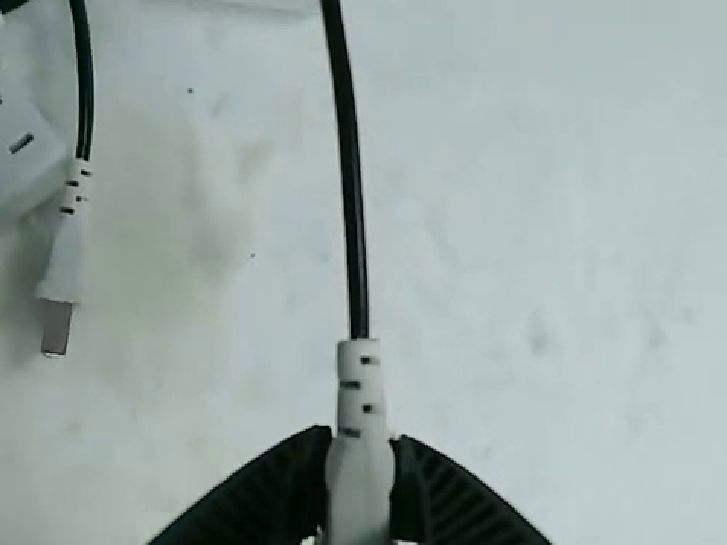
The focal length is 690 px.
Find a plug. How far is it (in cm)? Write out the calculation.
Location: (61, 285)
Opposite edges: (42, 353), (92, 169)
Size in pixels = sqrt((92 - 42)^2 + (353 - 169)^2) = 191 px
Actual size ≈ 5.6 cm
Distance from the camera = focal length * actual size / size in pixels = 690 * 5.6 / 191 = 20.2 cm
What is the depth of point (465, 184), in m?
0.230
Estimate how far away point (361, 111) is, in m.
0.223
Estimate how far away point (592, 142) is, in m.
0.242
